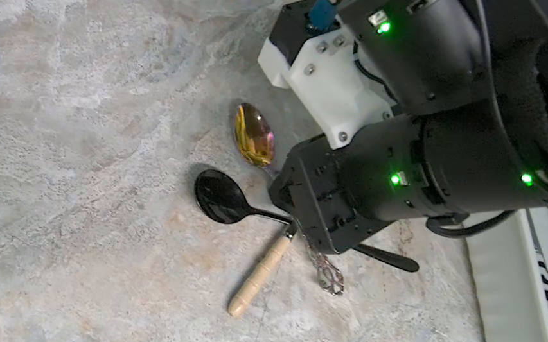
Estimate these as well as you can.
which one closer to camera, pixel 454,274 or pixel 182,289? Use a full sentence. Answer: Pixel 454,274 and pixel 182,289 differ in depth, and the closer of them is pixel 182,289.
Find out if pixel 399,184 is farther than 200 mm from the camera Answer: yes
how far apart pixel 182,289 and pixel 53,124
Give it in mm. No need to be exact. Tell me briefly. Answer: Straight-line distance, pixel 182,289 to pixel 53,124: 160 mm.
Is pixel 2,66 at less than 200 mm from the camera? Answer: no
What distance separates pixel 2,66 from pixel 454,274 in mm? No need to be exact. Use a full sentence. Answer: The vector from pixel 2,66 to pixel 454,274 has a length of 419 mm.
